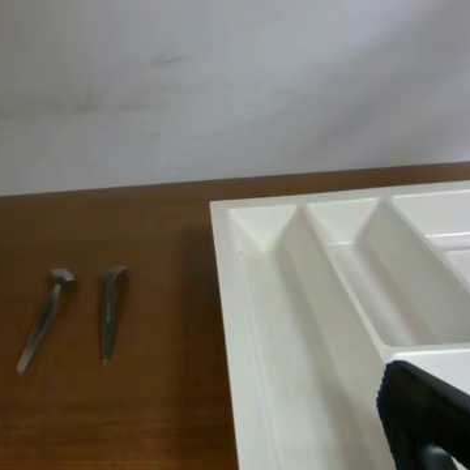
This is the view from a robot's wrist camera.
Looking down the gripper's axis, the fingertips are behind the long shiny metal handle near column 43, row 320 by 232 millimetres.
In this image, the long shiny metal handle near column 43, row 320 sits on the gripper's left.
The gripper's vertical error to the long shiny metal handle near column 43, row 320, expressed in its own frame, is 160 millimetres down.
